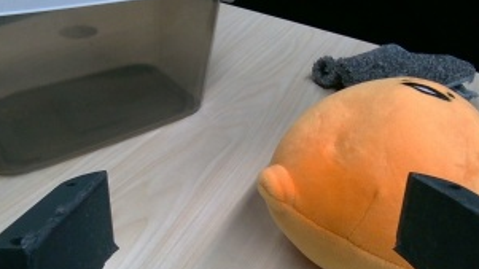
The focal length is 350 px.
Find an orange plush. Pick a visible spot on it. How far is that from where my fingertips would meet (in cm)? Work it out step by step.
Where the fingertips would meet: at (253, 188), depth ~ 11.4 cm
Orange plush: at (398, 172), depth ~ 16.1 cm
Ahead = object depth - fingertip depth = 16.1 - 11.4 = 4.7 cm
Right of the fingertips ~ 7.2 cm
Down from the fingertips ~ -0.4 cm
Total distance = sqrt(ahead**2 + right**2 + down**2) = sqrt(4.7**2 + 7.2**2 + (-0.4)**2) = 8.6 cm
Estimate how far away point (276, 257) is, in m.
0.23
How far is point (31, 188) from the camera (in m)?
0.25
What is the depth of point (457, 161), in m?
0.17
